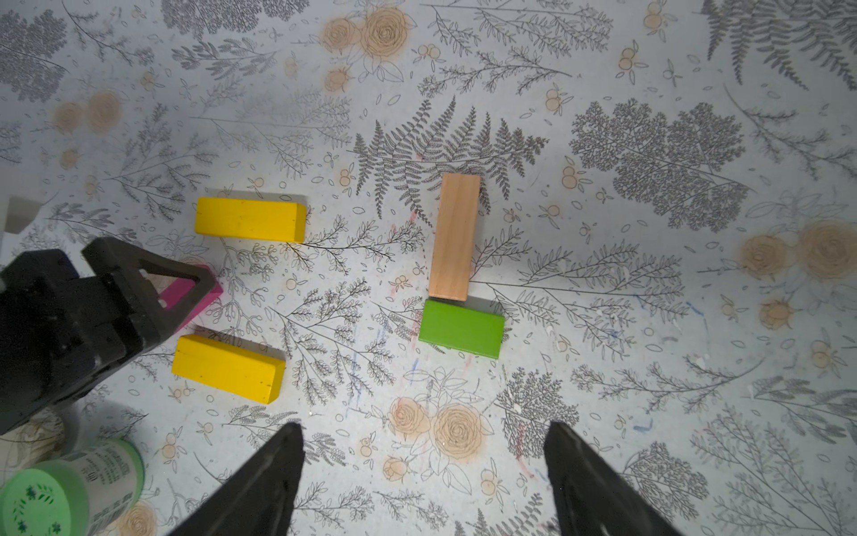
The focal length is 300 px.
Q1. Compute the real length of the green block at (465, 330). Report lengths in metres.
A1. It measures roughly 0.060 metres.

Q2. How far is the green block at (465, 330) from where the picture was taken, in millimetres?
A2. Around 222 millimetres.

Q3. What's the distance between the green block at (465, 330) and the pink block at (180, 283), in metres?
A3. I get 0.218 metres.

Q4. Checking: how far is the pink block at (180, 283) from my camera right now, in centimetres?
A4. Estimated at 22.7 centimetres.

